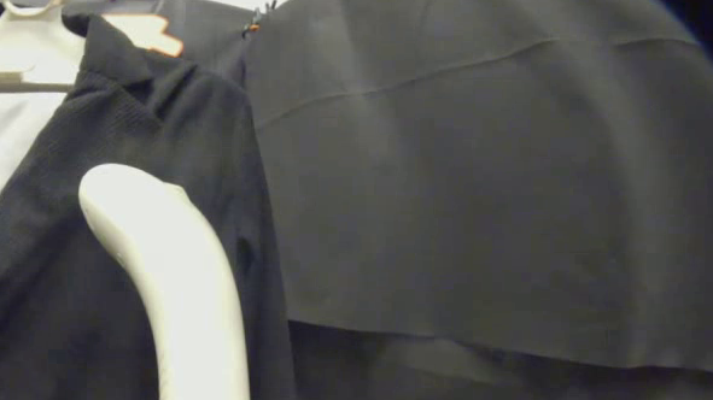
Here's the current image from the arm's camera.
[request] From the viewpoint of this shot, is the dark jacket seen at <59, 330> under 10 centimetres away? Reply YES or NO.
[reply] NO
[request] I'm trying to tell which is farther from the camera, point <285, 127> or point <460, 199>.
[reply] point <285, 127>
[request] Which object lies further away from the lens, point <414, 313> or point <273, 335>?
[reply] point <414, 313>
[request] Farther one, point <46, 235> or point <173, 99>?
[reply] point <173, 99>
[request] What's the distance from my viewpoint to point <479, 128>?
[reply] around 45.2 centimetres
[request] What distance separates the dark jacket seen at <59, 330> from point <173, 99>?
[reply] around 20.0 centimetres
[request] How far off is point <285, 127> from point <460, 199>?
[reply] around 36.7 centimetres
